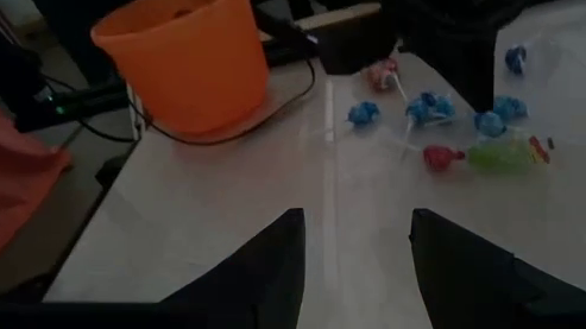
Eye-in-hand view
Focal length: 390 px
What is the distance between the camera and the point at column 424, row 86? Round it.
Roughly 41 centimetres
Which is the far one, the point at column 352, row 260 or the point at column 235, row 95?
The point at column 235, row 95
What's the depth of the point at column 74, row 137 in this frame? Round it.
Roughly 270 centimetres
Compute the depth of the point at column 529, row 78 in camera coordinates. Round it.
Roughly 36 centimetres
